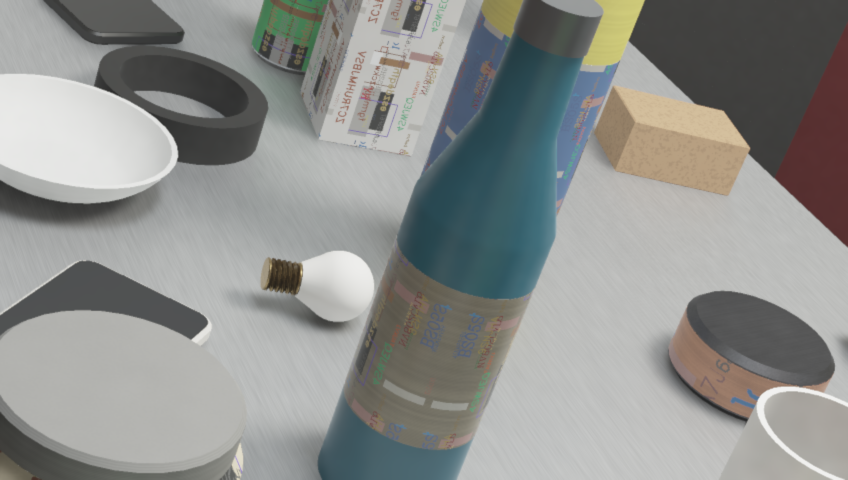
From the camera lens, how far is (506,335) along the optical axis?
660mm

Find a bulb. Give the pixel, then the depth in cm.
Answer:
(323, 283), 79.8 cm

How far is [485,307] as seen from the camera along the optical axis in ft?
2.111

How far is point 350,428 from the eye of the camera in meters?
0.684

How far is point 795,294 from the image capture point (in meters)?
1.022

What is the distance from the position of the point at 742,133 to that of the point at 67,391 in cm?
353.9

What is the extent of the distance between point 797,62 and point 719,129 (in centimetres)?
355.5

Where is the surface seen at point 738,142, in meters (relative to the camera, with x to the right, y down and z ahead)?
(0.213, -0.066, 1.110)

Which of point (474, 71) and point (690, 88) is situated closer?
point (474, 71)

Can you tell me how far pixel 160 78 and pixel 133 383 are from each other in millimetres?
501

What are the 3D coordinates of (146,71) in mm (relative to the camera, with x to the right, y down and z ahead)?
(-164, -100, 972)

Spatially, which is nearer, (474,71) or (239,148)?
(474,71)

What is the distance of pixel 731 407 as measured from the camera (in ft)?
2.809

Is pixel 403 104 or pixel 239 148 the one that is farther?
pixel 403 104

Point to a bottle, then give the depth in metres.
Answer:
[463, 266], 0.634 metres

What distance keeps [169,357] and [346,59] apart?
1.551 feet

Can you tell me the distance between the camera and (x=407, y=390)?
2.172 ft

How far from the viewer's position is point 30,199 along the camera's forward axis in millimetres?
828

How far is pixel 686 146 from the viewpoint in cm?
110.0
